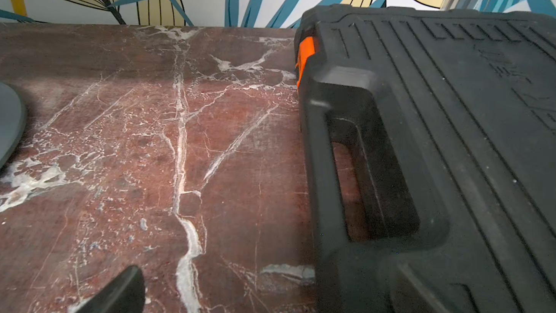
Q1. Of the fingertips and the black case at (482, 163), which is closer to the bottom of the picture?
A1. The fingertips.

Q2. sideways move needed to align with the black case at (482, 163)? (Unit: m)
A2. 0.118 metres right.

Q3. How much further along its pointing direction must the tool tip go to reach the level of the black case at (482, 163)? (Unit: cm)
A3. 5.8 centimetres.

